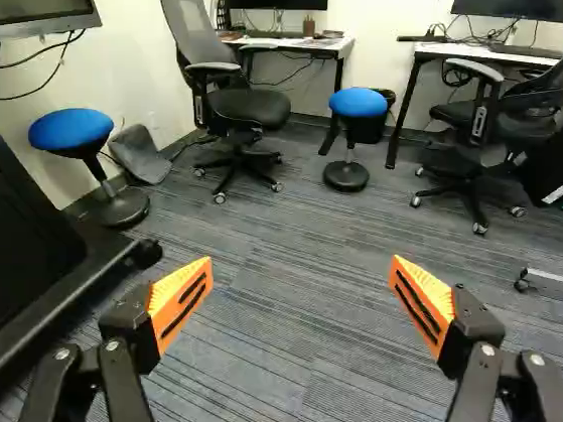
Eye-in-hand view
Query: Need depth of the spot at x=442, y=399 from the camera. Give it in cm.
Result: From where the picture was taken, the spot at x=442, y=399 is about 75.4 cm away.
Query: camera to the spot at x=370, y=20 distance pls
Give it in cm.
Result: The camera sees the spot at x=370, y=20 at a depth of 178.0 cm.
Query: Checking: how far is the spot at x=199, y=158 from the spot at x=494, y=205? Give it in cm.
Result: The spot at x=199, y=158 and the spot at x=494, y=205 sit about 212.2 cm from each other.
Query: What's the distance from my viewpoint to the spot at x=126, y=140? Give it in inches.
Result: The depth of the spot at x=126, y=140 is 62.3 in.
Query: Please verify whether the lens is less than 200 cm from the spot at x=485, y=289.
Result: yep
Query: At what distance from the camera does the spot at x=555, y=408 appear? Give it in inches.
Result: The range from the camera to the spot at x=555, y=408 is 2.9 in.
